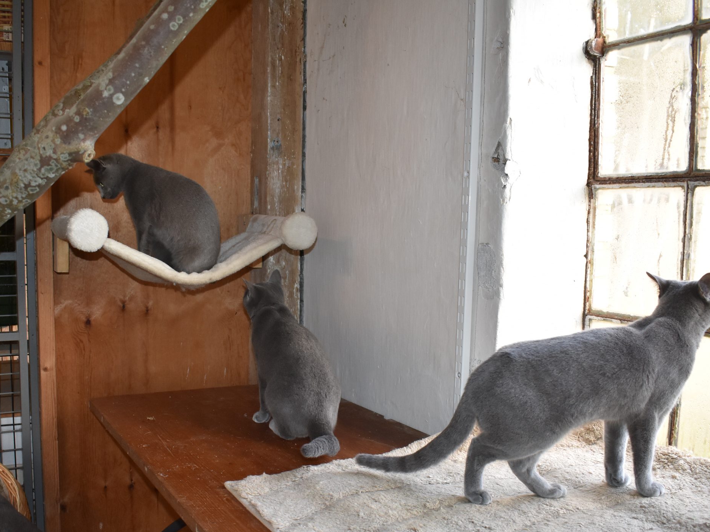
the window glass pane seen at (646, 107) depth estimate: 5.6 feet
